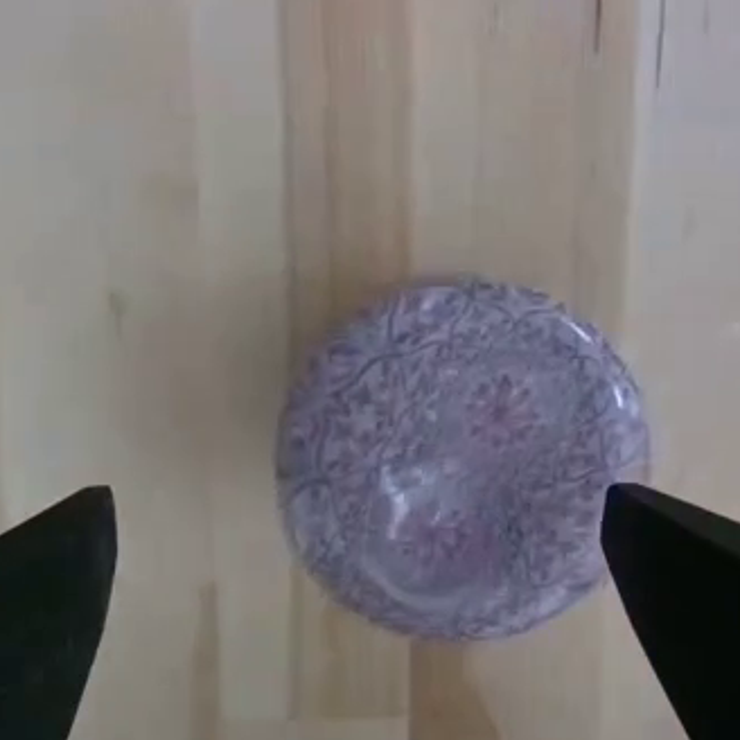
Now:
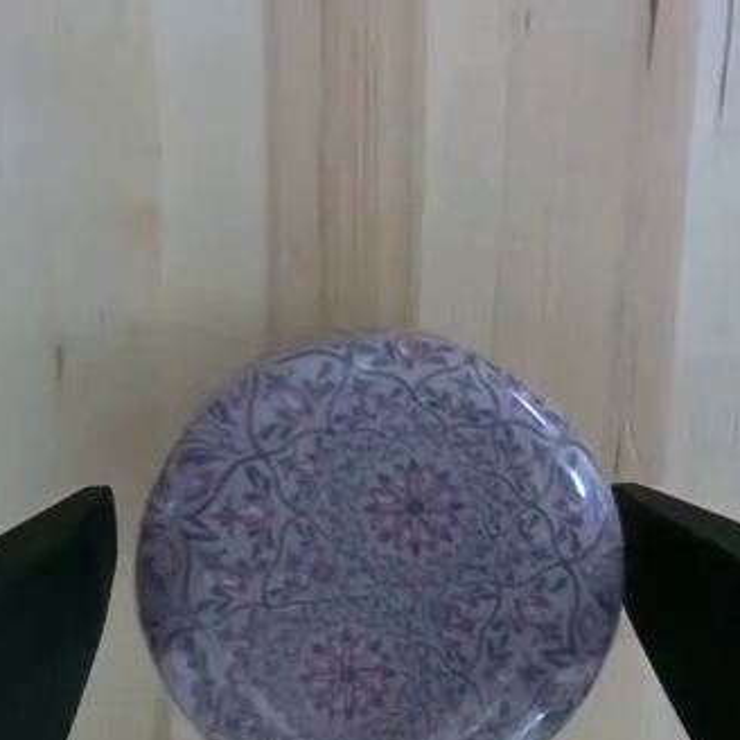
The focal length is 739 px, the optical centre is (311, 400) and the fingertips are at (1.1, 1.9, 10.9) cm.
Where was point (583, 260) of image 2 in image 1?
[549, 212]
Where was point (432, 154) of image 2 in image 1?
[419, 130]
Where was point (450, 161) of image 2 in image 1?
[433, 137]
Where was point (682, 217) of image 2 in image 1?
[630, 174]
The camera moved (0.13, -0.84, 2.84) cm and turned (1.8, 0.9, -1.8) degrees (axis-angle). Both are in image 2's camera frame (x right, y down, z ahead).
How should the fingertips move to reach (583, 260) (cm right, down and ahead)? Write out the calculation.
Same point in image 1: (549, 212)
Lens distortion: small
Without the rotation = (549, 212) rotated by (-1.8, -0.9, 1.8) degrees = (540, 245)
Shift in x = 540 - 583 = -43 px
Pixels from centre = 540 - 311 = 229 px
Depth = (focal length · move right - pixels from centre · move ahead) / shift = (739 · 0.13 - 229 · 2.84) / (-43) = (96.07 - 650.36) / (-43) = -554.29 / (-43) = 12.9 cm
Right of the camera = (x - centre x) · depth / focal length = (583 - 311) · 12.9 / 739 = 4.7 cm
Down from the camera = (y - centre y) · depth / focal length = (260 - 400) · 12.9 / 739 = -2.4 cm
From the fingertips = (right, down, depth) - fingertips = (4.7, -2.4, 12.9) - (1.1, 1.9, 10.9) = (3.6, -4.3, 2.0) cm
Between the fingers? no
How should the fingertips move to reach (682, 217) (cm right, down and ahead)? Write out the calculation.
Same point in image 1: (630, 174)
Lens distortion: small
Without the rotation = (630, 174) rotated by (-1.8, -0.9, 1.8) degrees = (620, 210)
Shift in x = 620 - 682 = -62 px
Pixels from centre = 620 - 311 = 309 px
Depth = (focal length · move right - pixels from centre · move ahead) / shift = (739 · 0.13 - 309 · 2.84) / (-62) = (96.07 - 877.56) / (-62) = -781.49 / (-62) = 12.6 cm
Right of the camera = (x - centre x) · depth / focal length = (682 - 311) · 12.6 / 739 = 6.3 cm
Down from the camera = (y - centre y) · depth / focal length = (217 - 400) · 12.6 / 739 = -3.1 cm
From the fingertips = (right, down, depth) - fingertips = (6.3, -3.1, 12.6) - (1.1, 1.9, 10.9) = (5.2, -5.0, 1.7) cm
Between the fingers? no
